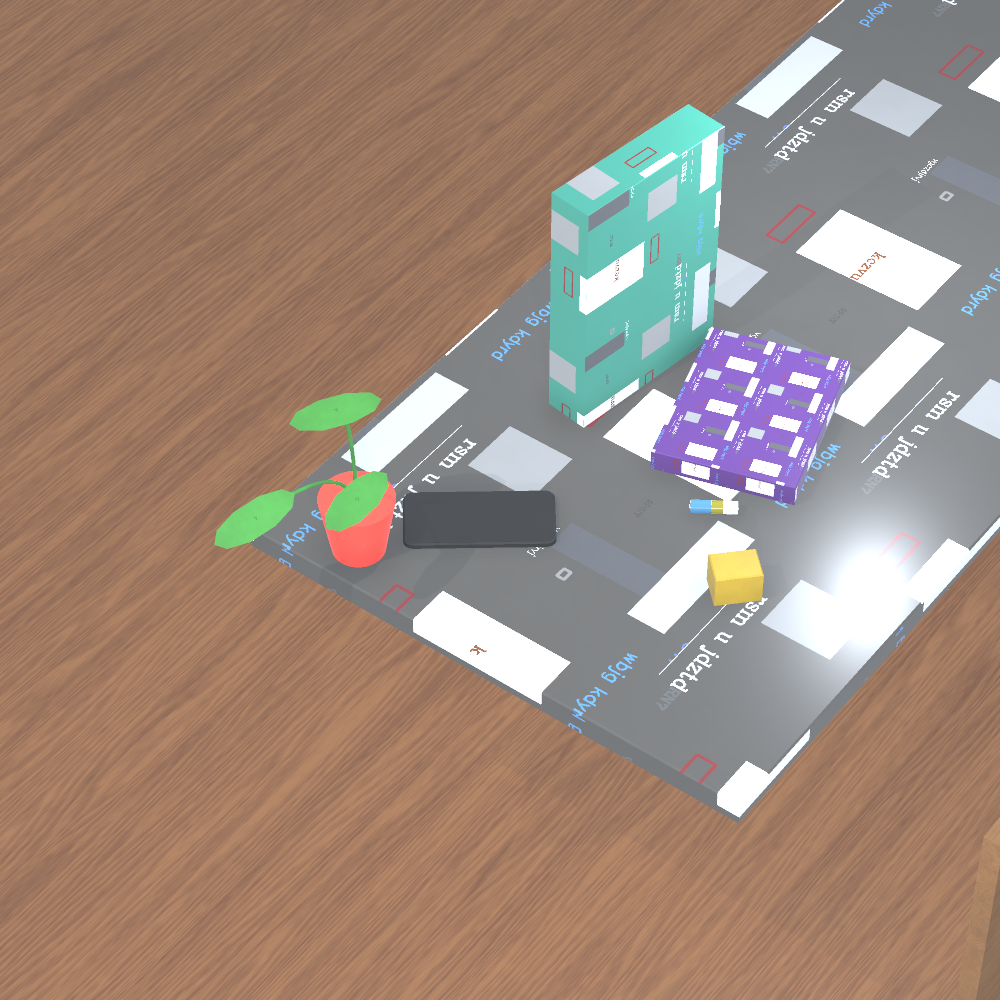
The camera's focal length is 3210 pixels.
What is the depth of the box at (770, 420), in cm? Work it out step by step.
Real span ≈ 16.4 cm
Opposite edges: (677, 396), (824, 434)
Apparent span = √((824 - 677)² + (434 - 396)²) = 152 px
Depth = focal length × real span / apparent span = 3210 × 16.4 / 152 = 346.3 cm
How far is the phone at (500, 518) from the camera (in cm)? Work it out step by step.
Real span ≈ 15.8 cm
Opposite edges: (403, 520), (555, 518)
Apparent span = √((555 - 403)² + (520 - 518)²) = 152 px
Depth = focal length × real span / apparent span = 3210 × 15.8 / 152 = 333.7 cm
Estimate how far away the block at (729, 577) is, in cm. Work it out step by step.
Real span ≈ 5.7 cm
Opposite edges: (707, 580), (763, 574)
Apparent span = √((763 - 707)² + (580 - 574)²) = 56 px
Depth = focal length × real span / apparent span = 3210 × 5.7 / 56 = 326.7 cm
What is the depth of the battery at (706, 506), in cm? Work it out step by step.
Real span ≈ 5.0 cm
Opposite edges: (689, 506), (737, 507)
Apparent span = √((737 - 689)² + (507 - 506)²) = 48 px
Depth = focal length × real span / apparent span = 3210 × 5.0 / 48 = 334.4 cm
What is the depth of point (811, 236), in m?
3.656
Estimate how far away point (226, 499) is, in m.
4.413
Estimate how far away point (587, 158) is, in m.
4.922
